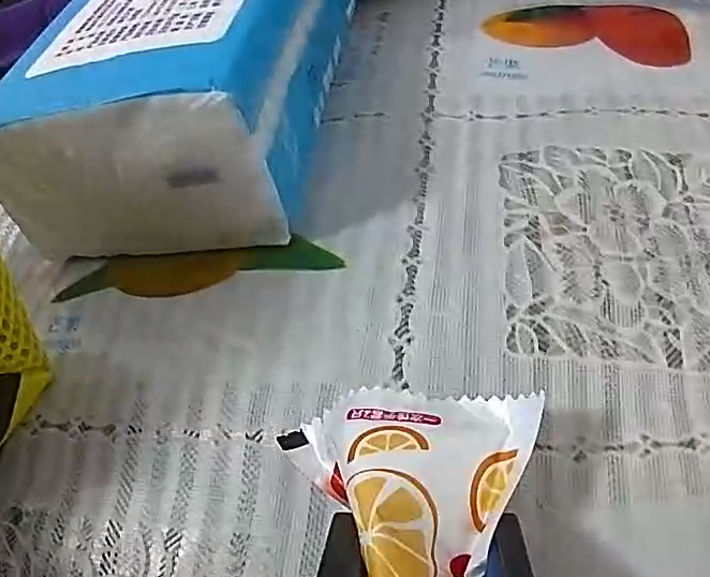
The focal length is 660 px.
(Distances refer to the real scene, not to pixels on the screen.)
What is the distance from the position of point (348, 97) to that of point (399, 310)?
0.101 m

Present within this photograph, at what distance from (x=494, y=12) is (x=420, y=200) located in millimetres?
123

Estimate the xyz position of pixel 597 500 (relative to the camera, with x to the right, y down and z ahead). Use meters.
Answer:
(0.049, 0.043, 0.123)

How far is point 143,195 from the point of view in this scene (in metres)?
0.175

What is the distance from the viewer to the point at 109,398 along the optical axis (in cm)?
16.2

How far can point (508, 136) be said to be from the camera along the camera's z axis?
202 mm

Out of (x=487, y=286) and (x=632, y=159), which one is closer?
(x=487, y=286)

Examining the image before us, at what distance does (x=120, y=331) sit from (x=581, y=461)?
4.89 inches

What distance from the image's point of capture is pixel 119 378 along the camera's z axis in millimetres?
165

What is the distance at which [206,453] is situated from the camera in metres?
0.146

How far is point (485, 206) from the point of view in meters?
0.182

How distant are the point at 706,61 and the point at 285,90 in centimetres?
16.3

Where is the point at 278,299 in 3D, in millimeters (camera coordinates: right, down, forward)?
(-20, 3, 173)

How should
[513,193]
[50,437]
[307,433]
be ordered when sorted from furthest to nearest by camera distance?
[513,193], [50,437], [307,433]

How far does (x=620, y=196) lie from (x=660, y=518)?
0.096 metres

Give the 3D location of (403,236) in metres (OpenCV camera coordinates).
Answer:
(0.013, -0.014, 0.180)

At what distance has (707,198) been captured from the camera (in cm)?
17.3

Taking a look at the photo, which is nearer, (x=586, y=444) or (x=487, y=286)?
(x=586, y=444)

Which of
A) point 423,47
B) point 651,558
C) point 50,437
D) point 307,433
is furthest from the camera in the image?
point 423,47

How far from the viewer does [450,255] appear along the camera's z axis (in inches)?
6.79

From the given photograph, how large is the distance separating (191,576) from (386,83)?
177mm

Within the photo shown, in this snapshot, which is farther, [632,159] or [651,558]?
[632,159]

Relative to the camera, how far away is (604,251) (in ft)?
0.542
